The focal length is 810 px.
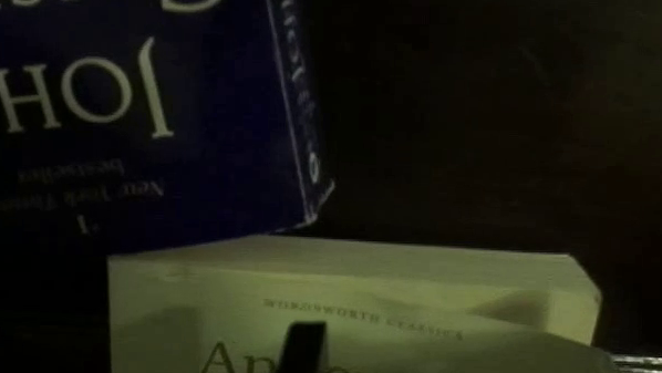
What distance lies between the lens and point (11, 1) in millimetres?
183

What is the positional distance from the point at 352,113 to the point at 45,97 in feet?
0.245

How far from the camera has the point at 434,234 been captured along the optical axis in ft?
0.757

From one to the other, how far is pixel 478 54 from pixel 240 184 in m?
0.070

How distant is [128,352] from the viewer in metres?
0.214

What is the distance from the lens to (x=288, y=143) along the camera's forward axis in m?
0.198

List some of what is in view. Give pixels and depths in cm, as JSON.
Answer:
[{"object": "white book", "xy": [459, 368], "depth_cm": 19.4}]

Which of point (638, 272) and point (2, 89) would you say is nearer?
point (2, 89)

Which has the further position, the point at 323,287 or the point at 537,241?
the point at 537,241

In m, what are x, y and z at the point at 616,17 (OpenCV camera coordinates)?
(0.073, -0.044, 0.208)

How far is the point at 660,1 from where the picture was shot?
20.6 cm

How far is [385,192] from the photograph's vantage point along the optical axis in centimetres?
22.7

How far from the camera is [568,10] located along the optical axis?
0.207 metres

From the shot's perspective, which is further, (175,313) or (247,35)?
(175,313)

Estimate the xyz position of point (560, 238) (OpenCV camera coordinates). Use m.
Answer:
(0.067, 0.015, 0.231)

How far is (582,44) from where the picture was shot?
21.1 cm

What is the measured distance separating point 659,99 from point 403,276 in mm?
85

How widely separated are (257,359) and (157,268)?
3.4cm
